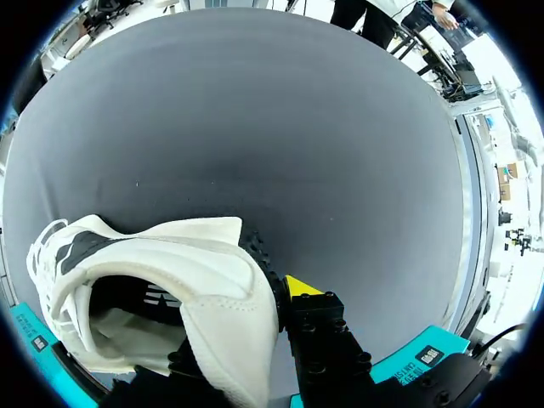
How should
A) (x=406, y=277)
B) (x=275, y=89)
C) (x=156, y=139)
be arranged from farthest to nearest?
(x=406, y=277) > (x=275, y=89) > (x=156, y=139)

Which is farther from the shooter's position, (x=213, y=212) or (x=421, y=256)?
(x=421, y=256)

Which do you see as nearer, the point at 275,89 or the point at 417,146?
the point at 275,89

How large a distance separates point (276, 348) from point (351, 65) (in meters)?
0.405

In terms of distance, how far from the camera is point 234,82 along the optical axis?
15.8cm

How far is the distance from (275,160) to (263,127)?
36mm

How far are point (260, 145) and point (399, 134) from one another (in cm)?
21.8

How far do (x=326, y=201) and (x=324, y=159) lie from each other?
1.69 inches

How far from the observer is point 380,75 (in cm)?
20.9

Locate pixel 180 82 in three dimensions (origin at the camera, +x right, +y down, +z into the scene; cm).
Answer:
(-10.1, -14.1, 14.6)

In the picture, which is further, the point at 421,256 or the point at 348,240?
the point at 421,256

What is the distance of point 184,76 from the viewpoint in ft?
0.482

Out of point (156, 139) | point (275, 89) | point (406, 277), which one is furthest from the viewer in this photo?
point (406, 277)

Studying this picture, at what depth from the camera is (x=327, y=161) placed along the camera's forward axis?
6.85 inches

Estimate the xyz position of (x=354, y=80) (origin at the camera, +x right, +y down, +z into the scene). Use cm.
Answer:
(12.2, -18.8, 19.2)

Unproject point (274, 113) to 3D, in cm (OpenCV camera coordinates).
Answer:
(0.5, -9.7, 16.5)

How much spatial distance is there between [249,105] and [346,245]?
0.176 meters

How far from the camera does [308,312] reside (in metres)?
0.073

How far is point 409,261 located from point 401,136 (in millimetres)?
189

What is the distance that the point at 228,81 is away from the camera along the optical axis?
0.157m

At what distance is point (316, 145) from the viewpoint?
17.2cm

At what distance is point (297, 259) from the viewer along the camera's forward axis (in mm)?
163

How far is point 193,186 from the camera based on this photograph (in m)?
0.148
